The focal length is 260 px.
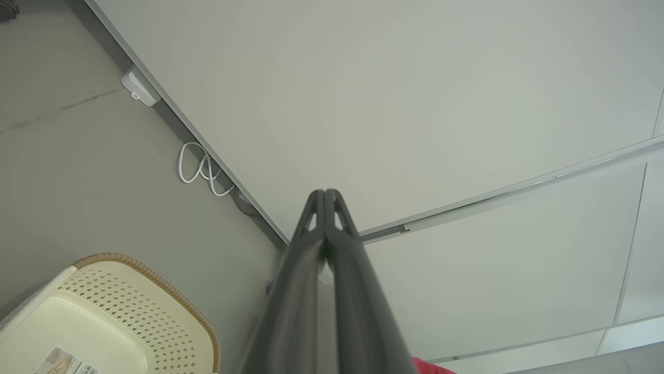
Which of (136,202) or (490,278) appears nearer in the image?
(136,202)

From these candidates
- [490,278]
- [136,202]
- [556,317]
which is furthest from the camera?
[556,317]

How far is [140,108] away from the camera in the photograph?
2.153ft

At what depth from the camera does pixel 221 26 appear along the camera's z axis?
1.856 feet

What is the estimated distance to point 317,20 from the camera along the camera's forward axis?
0.556m

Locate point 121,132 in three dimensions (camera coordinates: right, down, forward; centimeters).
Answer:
(-50.0, -10.9, 58.3)

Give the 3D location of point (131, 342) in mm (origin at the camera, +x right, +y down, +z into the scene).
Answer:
(-361, 293, 434)

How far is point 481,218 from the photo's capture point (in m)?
0.865

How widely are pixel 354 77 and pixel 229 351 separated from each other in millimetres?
765

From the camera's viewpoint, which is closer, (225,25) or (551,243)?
(225,25)

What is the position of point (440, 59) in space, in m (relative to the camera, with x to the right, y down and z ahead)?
(0.255, -0.282, 0.595)

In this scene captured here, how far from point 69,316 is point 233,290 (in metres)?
0.388

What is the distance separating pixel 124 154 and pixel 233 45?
1.173ft

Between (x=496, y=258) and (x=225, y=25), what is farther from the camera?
(x=496, y=258)

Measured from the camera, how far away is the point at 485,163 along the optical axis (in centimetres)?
74.7

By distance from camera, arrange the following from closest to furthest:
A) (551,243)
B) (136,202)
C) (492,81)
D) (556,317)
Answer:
1. (136,202)
2. (492,81)
3. (551,243)
4. (556,317)

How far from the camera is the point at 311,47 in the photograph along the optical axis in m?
0.587

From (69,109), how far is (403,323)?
1425 mm

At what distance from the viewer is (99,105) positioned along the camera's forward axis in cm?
55.5

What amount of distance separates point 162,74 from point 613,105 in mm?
1176

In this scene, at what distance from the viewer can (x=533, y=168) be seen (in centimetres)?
74.8

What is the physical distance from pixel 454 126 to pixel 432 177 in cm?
16.8

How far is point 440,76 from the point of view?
61.6 centimetres
